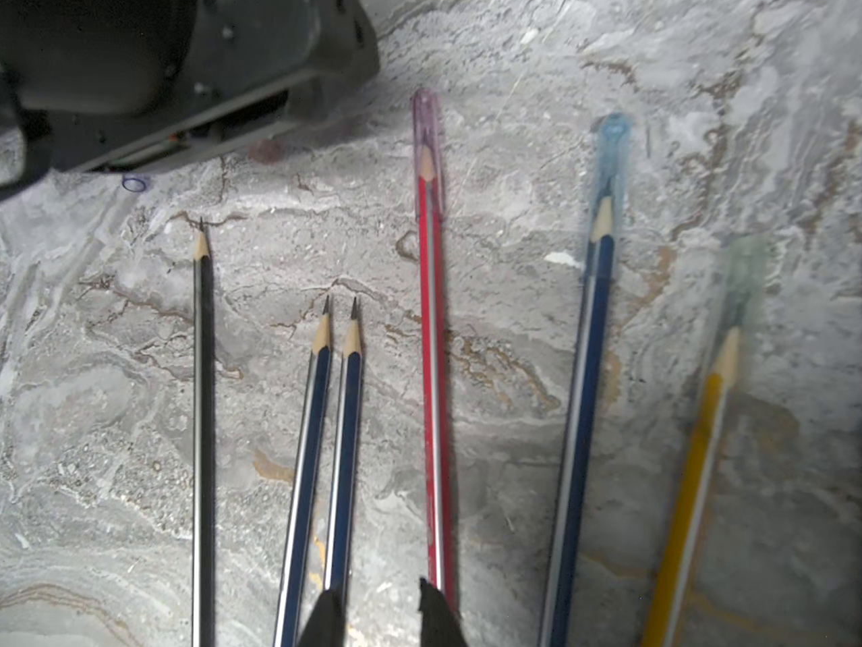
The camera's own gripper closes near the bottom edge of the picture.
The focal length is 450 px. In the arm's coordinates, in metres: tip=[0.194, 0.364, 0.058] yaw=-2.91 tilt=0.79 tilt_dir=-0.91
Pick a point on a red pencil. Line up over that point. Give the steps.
Red pencil: at (430, 194)
Where the gripper would land: (445, 577)
Gap right in the picture ≈ -0.001 m
Gap up in the picture ≈ 0.114 m
Picture right, in the arm's axes = (cos(yaw), sin(yaw)) = (cos(-2.91), sin(-2.91)) = (-0.973, -0.230)
Picture up, in the arm's axes = (-sin(yaw), cos(yaw)) = (0.230, -0.973)
Move = gap right × picture right + gap up × picture up = -0.001 × (-0.973, -0.230) + 0.114 × (0.230, -0.973) = (0.027, -0.111) m
Target = tip + move = (0.194, 0.364) + (0.027, -0.111) = (0.221, 0.253) m
Length of the move = √(0.027² + (-0.111)²) = 0.114 m
Lined up to begin with (within 0.02 m)? 0.114 ≥ 0.02, so no
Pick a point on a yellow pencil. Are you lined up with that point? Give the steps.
Yellow pencil: at (691, 500)
Where the gripper would land: (445, 577)
Gap right in the picture ≈ 0.065 m
Gap up in the picture ≈ 0.023 m
Picture right, in the arm's axes = (cos(yaw), sin(yaw)) = (cos(-2.91), sin(-2.91)) = (-0.973, -0.230)
Picture up, in the arm's axes = (-sin(yaw), cos(yaw)) = (0.230, -0.973)
Move = gap right × picture right + gap up × picture up = 0.065 × (-0.973, -0.230) + 0.023 × (0.230, -0.973) = (-0.058, -0.037) m
Target = tip + move = (0.194, 0.364) + (-0.058, -0.037) = (0.136, 0.327) m
Length of the move = √((-0.058)² + (-0.037)²) = 0.069 m
Lined up (within 0.02 m)? 0.069 ≥ 0.02, so no
